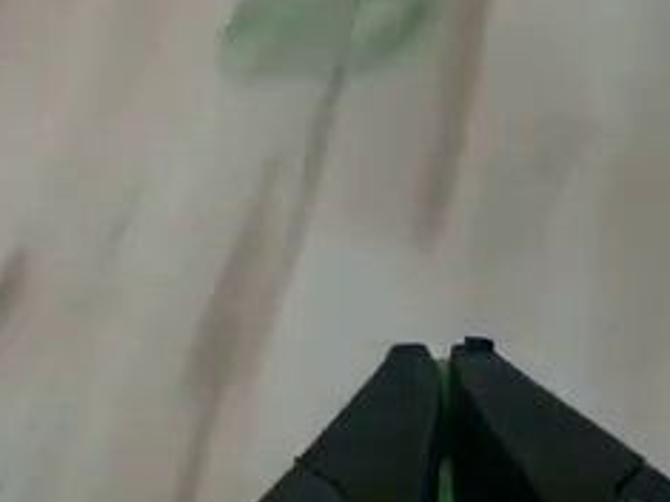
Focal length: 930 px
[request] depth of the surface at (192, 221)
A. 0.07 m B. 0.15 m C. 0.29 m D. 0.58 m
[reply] C.
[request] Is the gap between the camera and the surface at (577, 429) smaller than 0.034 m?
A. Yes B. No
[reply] B.
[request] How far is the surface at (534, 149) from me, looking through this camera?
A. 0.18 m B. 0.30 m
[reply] B.
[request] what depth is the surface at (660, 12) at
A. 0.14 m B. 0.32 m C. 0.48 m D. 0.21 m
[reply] B.
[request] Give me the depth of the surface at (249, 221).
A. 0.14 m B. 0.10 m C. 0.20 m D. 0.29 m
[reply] D.
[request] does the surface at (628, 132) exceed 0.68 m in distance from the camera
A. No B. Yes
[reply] A.
